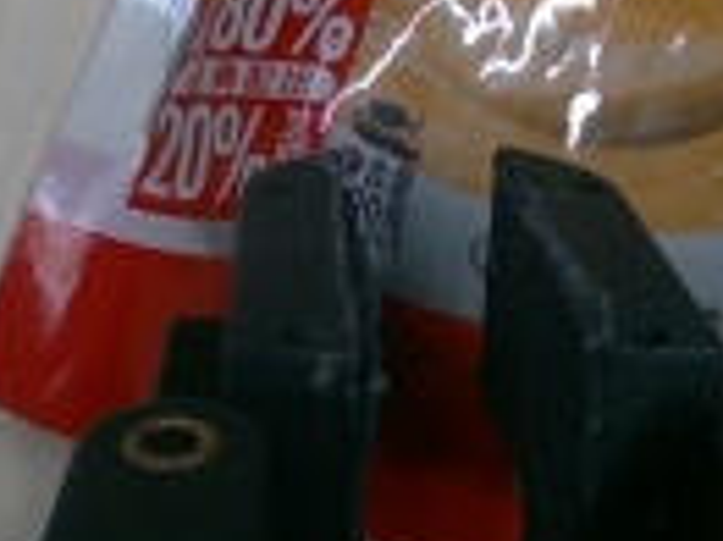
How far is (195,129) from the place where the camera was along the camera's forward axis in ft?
0.414

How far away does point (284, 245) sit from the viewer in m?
0.086

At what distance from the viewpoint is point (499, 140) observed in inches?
4.90

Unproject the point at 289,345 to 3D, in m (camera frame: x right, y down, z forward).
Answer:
(-0.005, 0.005, 0.076)

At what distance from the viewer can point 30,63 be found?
0.143m

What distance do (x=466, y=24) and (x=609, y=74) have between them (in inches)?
0.64

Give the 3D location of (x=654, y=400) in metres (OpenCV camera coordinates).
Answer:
(0.018, 0.008, 0.075)

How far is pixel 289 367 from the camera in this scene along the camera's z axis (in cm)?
7.4

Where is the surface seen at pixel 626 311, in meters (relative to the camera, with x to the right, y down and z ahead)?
(0.017, 0.002, 0.078)

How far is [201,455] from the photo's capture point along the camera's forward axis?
7.0 centimetres

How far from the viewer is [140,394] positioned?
122 millimetres

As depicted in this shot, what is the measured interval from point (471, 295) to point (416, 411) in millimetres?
11

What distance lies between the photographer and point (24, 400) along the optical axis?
12.6 centimetres

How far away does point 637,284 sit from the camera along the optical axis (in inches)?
3.19
